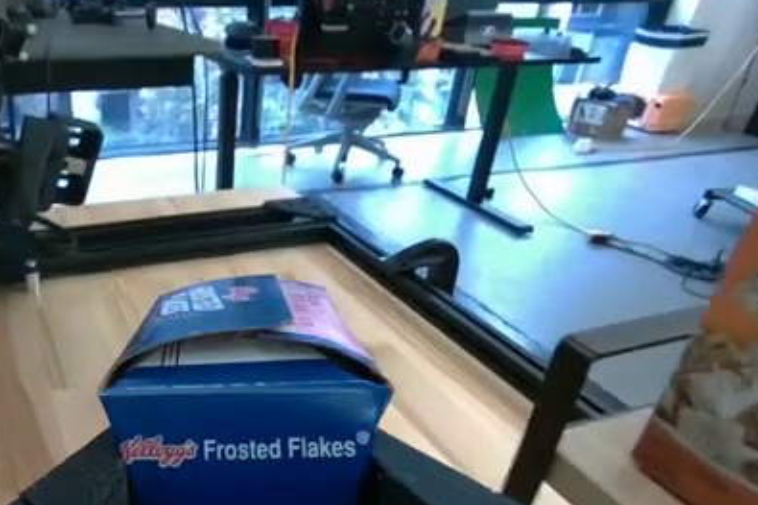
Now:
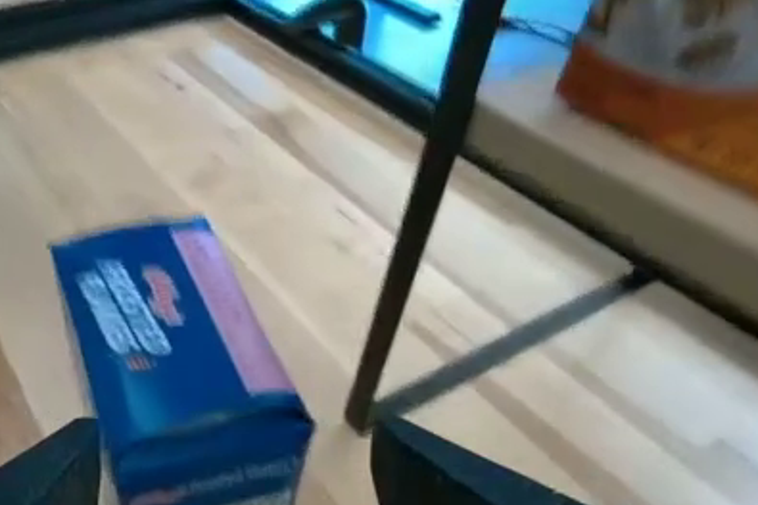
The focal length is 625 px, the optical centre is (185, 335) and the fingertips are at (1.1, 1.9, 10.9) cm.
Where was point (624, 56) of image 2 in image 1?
[695, 448]
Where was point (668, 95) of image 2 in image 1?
[739, 491]
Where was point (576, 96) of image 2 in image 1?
[651, 468]
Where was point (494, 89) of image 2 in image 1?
[573, 442]
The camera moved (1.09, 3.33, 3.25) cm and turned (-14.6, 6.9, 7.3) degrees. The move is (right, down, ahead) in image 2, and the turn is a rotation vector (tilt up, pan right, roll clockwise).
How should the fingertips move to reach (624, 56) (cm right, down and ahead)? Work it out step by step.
Same point in image 1: (695, 448)
Lens distortion: small
Corrected for the turn = (695, 448) rotated by (14.6, -6.9, -7.3) degrees = (580, 229)
Shift in y = 229 - 56 = 173 px
Pixels from centre = 229 - 335 = -106 px
Depth = (focal length * move down - pixels from centre * move ahead) / shift = (625 * 3.33 - (-106) * 3.25) / 173 = (2081.25 - (-344.5)) / 173 = 2425.75 / 173 = 14.0 cm
Right of the camera ~ 10.0 cm
Down from the camera ~ -6.3 cm
From the fingertips = (right, down, depth) - fingertips = (10.0, -6.3, 14.0) - (1.1, 1.9, 10.9) = (8.9, -8.2, 3.1) cm
Between the fingers? no
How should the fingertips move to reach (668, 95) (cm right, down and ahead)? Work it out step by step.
Same point in image 1: (739, 491)
Lens distortion: small
Corrected for the turn = (739, 491) rotated by (14.6, -6.9, -7.3) degrees = (614, 263)
Shift in y = 263 - 95 = 168 px
Pixels from centre = 263 - 335 = -72 px
Depth = (focal length * move down - pixels from centre * move ahead) / shift = (625 * 3.33 - (-72) * 3.25) / 168 = (2081.25 - (-234)) / 168 = 2315.25 / 168 = 13.8 cm
Right of the camera ~ 10.8 cm
Down from the camera ~ -5.4 cm
From the fingertips = (right, down, depth) - fingertips = (10.8, -5.4, 13.8) - (1.1, 1.9, 10.9) = (9.7, -7.3, 2.9) cm
Between the fingers? no
